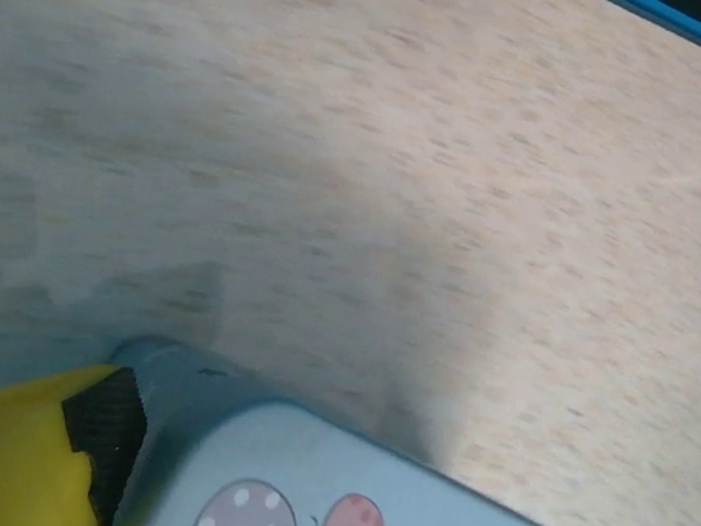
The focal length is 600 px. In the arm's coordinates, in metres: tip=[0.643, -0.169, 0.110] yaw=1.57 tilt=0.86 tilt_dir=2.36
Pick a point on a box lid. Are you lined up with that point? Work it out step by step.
Box lid: at (345, 503)
Going straight down, the gripper lands at: (222, 328)
Gap right in the image ~ -0.005 m (measured in the arm's xy plane; from this camera angle, the point appears right of the landing spot)
Gap up in the image ~ -0.019 m
Image right, in the arm's axes = (cos(yaw), sin(yaw)) = (cos(1.57), sin(1.57)) = (0.001, 1.000)
Image up, in the arm's axes = (-sin(yaw), cos(yaw)) = (-1.000, 0.001)
Move = gap right * image right + gap up * image up = -0.005 * (0.001, 1.000) + (-0.019) * (-1.000, 0.001) = (0.019, -0.005) m
Target = tip + move = (0.643, -0.169) + (0.019, -0.005) = (0.662, -0.174) m
Length of the move = sqrt(0.019**2 + (-0.005)**2) = 0.01965 m
Lined up (within 0.02 m)? 0.01965 < 0.02, so yes
